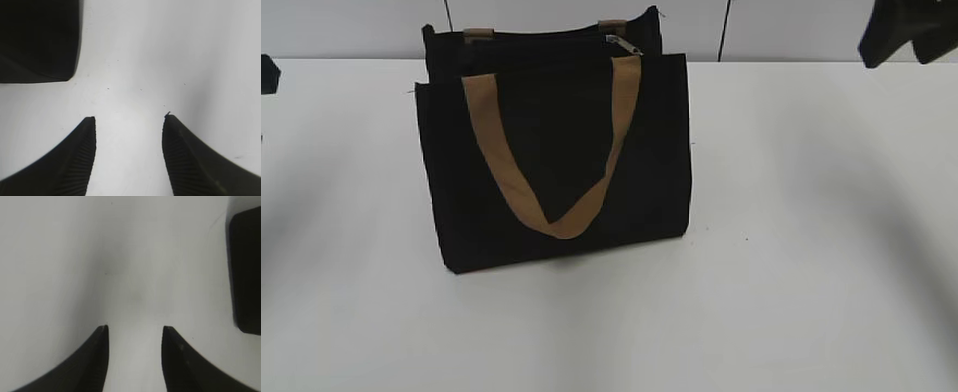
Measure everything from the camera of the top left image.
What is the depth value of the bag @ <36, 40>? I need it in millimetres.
Estimated at 235 millimetres.

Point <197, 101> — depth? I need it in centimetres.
The depth is 32.0 centimetres.

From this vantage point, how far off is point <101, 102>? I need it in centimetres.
33.4 centimetres, roughly.

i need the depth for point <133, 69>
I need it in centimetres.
Maybe 32.3 centimetres.

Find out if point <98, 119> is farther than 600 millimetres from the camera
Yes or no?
no

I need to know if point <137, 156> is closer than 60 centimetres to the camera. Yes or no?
yes

